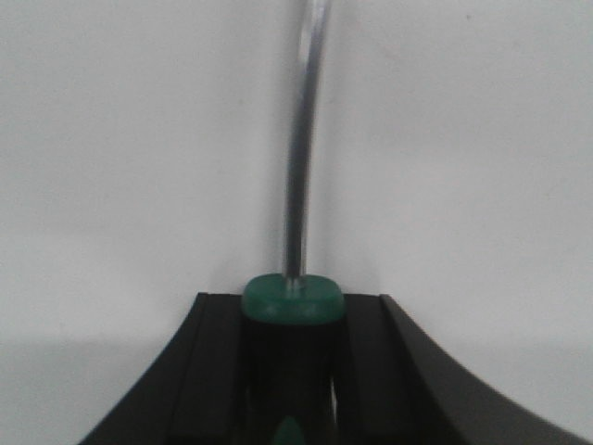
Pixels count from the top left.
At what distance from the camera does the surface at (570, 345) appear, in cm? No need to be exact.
Roughly 13 centimetres
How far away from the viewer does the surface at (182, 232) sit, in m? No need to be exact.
Roughly 0.12 metres
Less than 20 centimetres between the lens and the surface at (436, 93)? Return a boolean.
True
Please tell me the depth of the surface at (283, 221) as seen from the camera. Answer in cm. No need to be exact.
Roughly 12 centimetres
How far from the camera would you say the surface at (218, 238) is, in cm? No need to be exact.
Roughly 12 centimetres
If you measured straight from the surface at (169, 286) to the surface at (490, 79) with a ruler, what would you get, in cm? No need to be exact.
Roughly 10 centimetres
